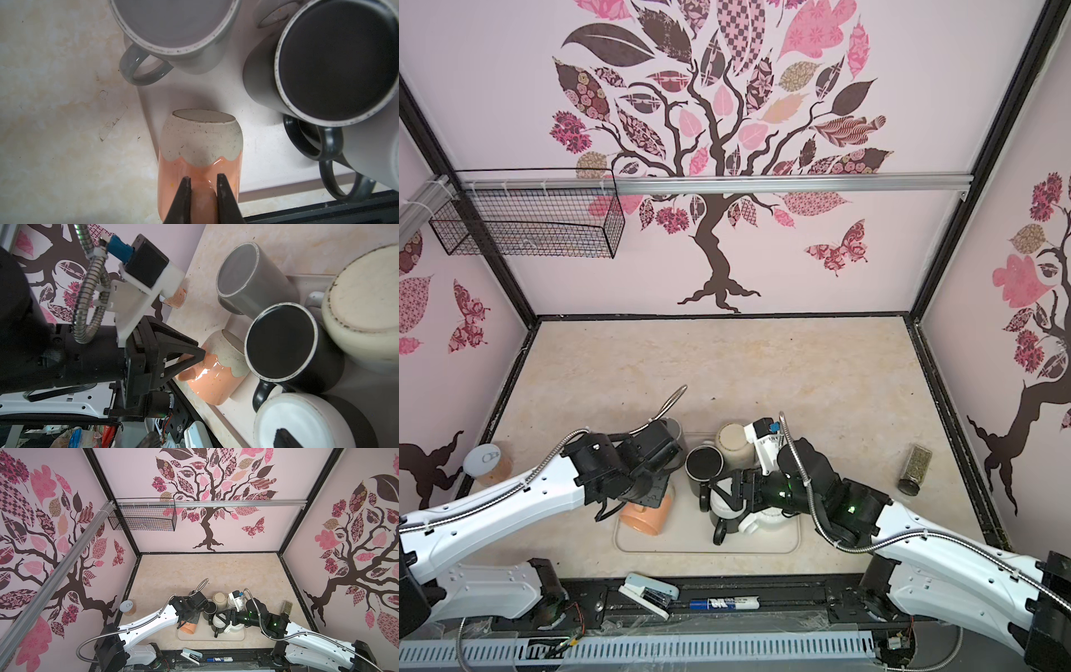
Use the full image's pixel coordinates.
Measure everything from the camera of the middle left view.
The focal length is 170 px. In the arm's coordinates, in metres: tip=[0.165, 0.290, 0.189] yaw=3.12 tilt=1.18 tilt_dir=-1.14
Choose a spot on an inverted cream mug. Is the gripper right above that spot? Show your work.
Inverted cream mug: at (391, 286)
Spot straight below the gripper: (321, 440)
Gap right in the picture ~ 0.103 m
Gap up in the picture ~ 0.090 m
Picture right, in the arm's axes = (cos(yaw), sin(yaw)) = (cos(3.12), sin(3.12)) = (-1.000, 0.022)
Picture up, in the arm's axes = (-sin(yaw), cos(yaw)) = (-0.022, -1.000)
Move = gap right * picture right + gap up * picture up = 0.103 * (-1.000, 0.022) + 0.090 * (-0.022, -1.000) = (-0.105, -0.088) m
Goal = tip + move = (0.165, 0.290) + (-0.105, -0.088) = (0.060, 0.202) m
Length of the move = sqrt((-0.105)**2 + (-0.088)**2) = 0.137 m
Lined up (within 0.02 m)? 0.137 >= 0.02, so no
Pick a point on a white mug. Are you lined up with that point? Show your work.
White mug: at (303, 434)
Spot straight below the gripper: (321, 440)
Gap right in the picture ~ 0.021 m (as if seen from straight overhead; perspective puts the point's pixel left of the landing spot)
Gap up in the picture ~ 0.002 m
Picture right, in the arm's axes = (cos(yaw), sin(yaw)) = (cos(3.12), sin(3.12)) = (-1.000, 0.022)
Picture up, in the arm's axes = (-sin(yaw), cos(yaw)) = (-0.022, -1.000)
Move = gap right * picture right + gap up * picture up = 0.021 * (-1.000, 0.022) + 0.002 * (-0.022, -1.000) = (-0.021, -0.002) m
Goal = tip + move = (0.165, 0.290) + (-0.021, -0.002) = (0.144, 0.288) m
Length of the move = sqrt((-0.021)**2 + (-0.002)**2) = 0.021 m
Lined up (within 0.02 m)? 0.021 >= 0.02, so no
